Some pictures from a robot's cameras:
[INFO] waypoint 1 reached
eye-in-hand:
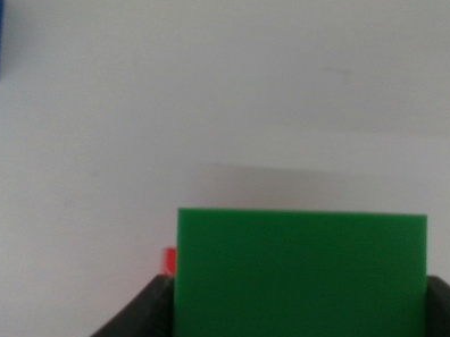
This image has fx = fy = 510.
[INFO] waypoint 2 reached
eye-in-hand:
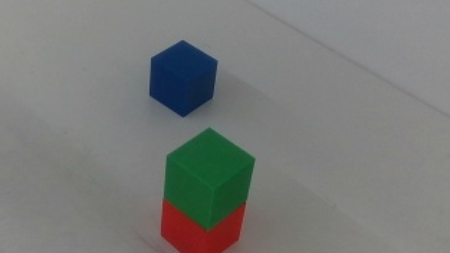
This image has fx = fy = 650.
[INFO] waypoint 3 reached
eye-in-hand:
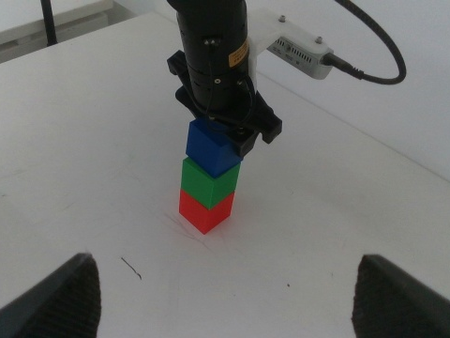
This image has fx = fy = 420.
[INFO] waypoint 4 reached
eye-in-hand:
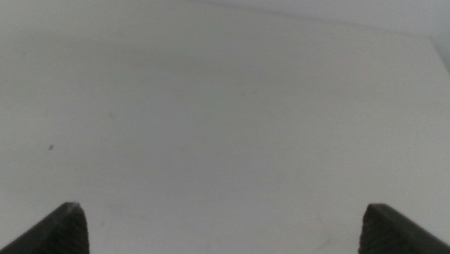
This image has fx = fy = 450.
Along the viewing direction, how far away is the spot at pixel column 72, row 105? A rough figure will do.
40 cm.
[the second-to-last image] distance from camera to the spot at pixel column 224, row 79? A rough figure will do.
34 cm.
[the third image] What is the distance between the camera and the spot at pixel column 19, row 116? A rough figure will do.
67 cm.
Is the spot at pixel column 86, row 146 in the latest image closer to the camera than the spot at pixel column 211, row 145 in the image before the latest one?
Yes.
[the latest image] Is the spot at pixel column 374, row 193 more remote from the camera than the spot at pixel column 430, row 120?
No.
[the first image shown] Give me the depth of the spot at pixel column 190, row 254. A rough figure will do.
11 cm.
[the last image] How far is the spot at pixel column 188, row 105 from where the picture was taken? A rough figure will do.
42 cm.
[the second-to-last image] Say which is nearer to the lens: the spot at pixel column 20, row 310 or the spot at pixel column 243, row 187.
The spot at pixel column 20, row 310.
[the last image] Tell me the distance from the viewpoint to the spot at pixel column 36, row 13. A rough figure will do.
53 cm.
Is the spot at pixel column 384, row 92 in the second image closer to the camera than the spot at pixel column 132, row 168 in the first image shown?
No.
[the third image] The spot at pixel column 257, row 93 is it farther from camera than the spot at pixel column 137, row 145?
No.
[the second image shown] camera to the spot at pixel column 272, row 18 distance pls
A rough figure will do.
85 cm.
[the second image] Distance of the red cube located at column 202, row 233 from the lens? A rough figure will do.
53 cm.
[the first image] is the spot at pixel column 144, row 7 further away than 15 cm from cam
Yes.
